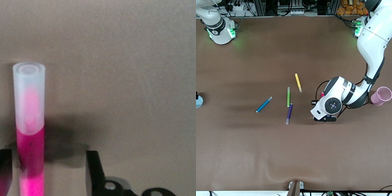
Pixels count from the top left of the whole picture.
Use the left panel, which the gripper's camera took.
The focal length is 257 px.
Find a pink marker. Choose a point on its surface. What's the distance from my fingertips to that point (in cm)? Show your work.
Where the fingertips would meet: pixel (47, 174), depth: about 16.4 cm
Pink marker: pixel (30, 148), depth: about 14.5 cm
Forward = object depth - fingertip depth = 14.5 - 16.4 = -1.9 cm
Right of the fingertips: about -0.8 cm
Down from the fingertips: about -2.2 cm
Total distance = sqrt(forward^2 + right^2 + down^2) = sqrt((-1.9)^2 + (-0.8)^2 + (-2.2)^2) = 3.0 cm
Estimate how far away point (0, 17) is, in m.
0.117
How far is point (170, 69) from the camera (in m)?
0.134
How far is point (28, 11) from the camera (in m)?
0.116
